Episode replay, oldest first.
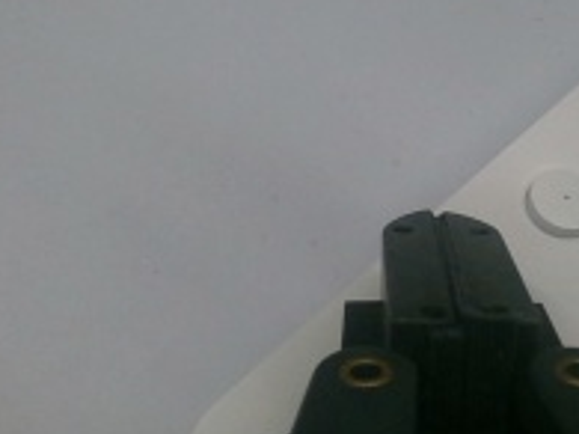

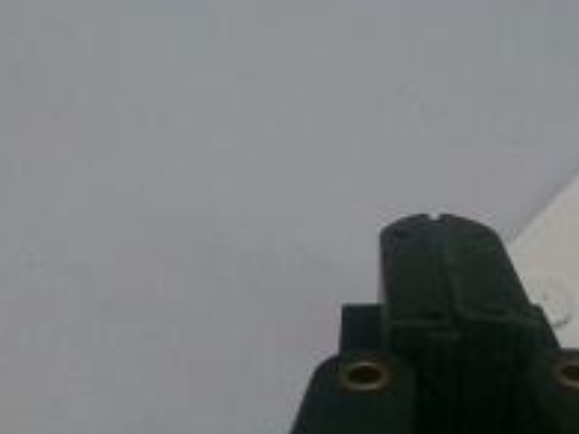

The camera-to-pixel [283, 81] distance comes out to 26 centimetres.
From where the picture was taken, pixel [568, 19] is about 28 centimetres away.
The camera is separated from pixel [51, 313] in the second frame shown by 20 centimetres.
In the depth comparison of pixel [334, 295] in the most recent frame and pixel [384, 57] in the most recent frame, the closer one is pixel [334, 295] in the most recent frame.
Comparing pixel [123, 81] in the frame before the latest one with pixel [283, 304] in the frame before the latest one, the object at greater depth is pixel [123, 81] in the frame before the latest one.
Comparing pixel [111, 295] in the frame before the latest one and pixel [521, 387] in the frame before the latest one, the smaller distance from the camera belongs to pixel [521, 387] in the frame before the latest one.
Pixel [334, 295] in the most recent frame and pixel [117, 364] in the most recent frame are 6 centimetres apart.
